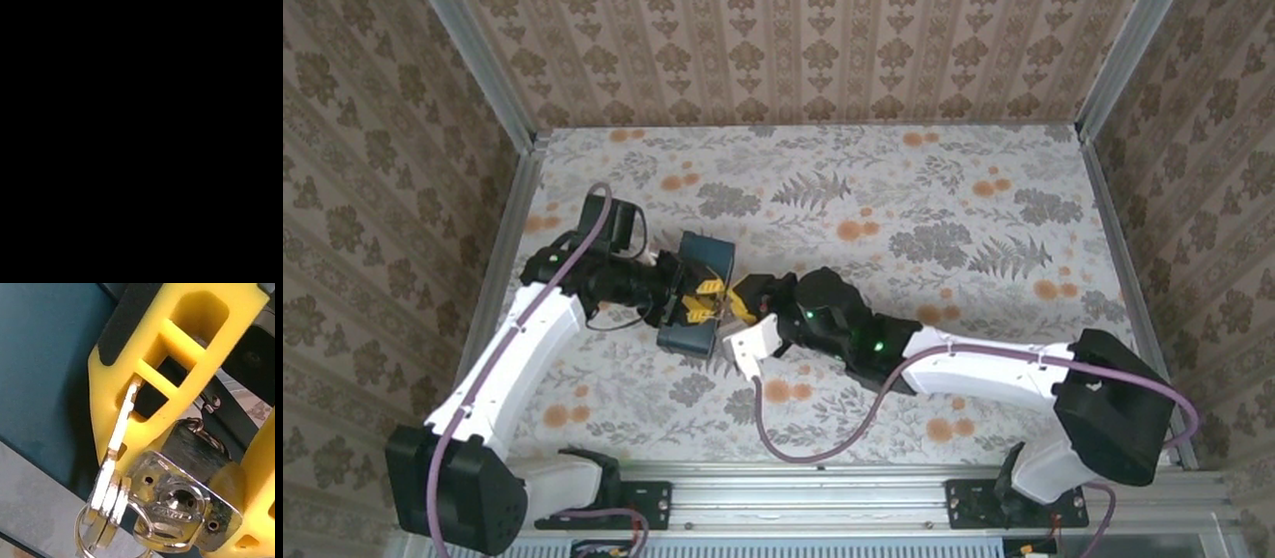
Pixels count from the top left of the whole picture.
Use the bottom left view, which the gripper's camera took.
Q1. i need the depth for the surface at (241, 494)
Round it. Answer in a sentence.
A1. The camera is 9 cm from the surface at (241, 494).

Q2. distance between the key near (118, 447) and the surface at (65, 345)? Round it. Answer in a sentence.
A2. I get 4 cm.

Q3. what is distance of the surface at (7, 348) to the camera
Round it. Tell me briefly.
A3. Depth: 10 cm.

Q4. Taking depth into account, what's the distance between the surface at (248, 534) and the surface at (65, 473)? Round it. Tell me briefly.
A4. Straight line: 5 cm.

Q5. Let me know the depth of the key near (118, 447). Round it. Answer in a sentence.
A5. The depth is 9 cm.

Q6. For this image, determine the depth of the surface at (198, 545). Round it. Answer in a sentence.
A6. It's roughly 9 cm from the lens.

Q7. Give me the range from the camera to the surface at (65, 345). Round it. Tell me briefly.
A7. Estimated at 11 cm.

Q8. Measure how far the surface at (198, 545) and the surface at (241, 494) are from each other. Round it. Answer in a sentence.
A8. It comes to 2 cm.

